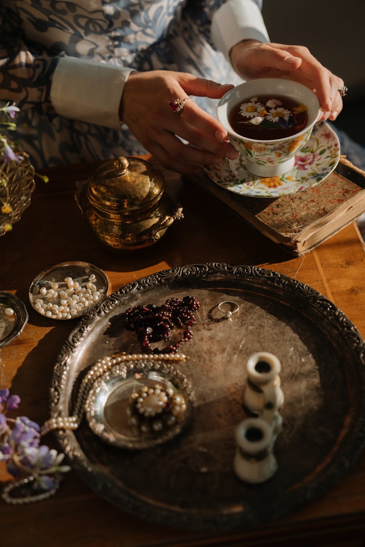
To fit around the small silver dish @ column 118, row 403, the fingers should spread 93mm.
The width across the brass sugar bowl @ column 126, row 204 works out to 97mm.
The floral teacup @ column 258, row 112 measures 101mm across.
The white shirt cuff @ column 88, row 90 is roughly 81mm across.
